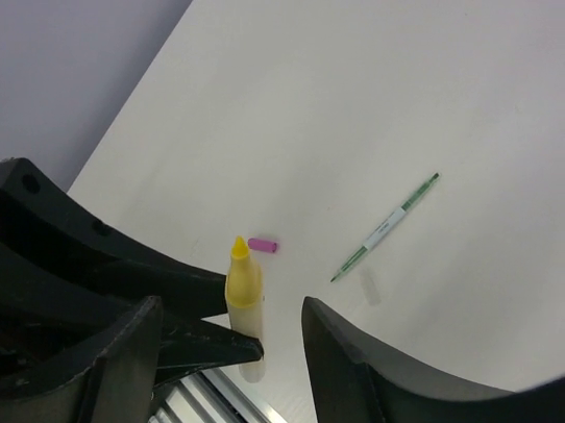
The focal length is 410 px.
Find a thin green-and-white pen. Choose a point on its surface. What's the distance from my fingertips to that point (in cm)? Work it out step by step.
Where the fingertips would meet: pixel (230, 307), depth ~ 14.9 cm
Thin green-and-white pen: pixel (396, 216), depth ~ 37.6 cm
Ahead = object depth - fingertip depth = 37.6 - 14.9 = 22.7 cm
Right of the fingertips ~ 15.0 cm
Down from the fingertips ~ -5.5 cm
Total distance = sqrt(ahead**2 + right**2 + down**2) = sqrt(22.7**2 + 15.0**2 + (-5.5)**2) = 27.8 cm
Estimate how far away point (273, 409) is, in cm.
39.3
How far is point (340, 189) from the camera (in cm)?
41.7
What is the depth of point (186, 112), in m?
0.564
